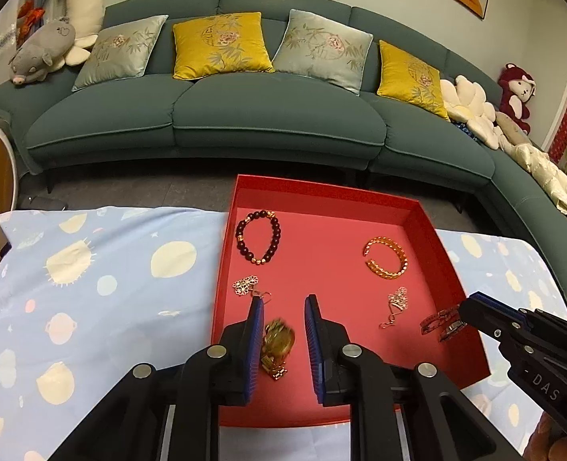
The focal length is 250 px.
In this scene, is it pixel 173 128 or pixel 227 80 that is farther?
pixel 227 80

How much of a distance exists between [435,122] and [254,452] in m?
1.199

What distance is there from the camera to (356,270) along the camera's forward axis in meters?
0.262

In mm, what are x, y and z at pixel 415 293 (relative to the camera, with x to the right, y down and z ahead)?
(154, 72, 251)

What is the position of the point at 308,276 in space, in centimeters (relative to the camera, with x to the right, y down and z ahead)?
(2.5, 4.7, 24.8)

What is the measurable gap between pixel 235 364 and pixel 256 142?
719mm

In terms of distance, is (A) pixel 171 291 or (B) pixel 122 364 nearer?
(B) pixel 122 364

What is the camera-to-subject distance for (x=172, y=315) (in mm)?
193

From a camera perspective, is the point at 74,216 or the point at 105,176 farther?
the point at 105,176

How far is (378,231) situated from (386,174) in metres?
0.707

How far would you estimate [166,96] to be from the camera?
2.142ft

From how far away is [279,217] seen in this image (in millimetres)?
297

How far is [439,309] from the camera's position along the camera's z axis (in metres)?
0.230

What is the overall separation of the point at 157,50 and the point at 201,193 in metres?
0.763

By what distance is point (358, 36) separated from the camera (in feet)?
2.837

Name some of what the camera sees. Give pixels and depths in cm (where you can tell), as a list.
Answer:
- green sofa [269, 111]: 67.8 cm
- gold cuff bangle [386, 258]
- dark bead bracelet [259, 237]
- blue planet-print cloth [85, 295]: 18.3 cm
- red tray [416, 211]: 29.7 cm
- silver watch [442, 322]

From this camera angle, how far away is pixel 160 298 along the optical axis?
7.95 inches

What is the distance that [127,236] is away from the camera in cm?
24.0
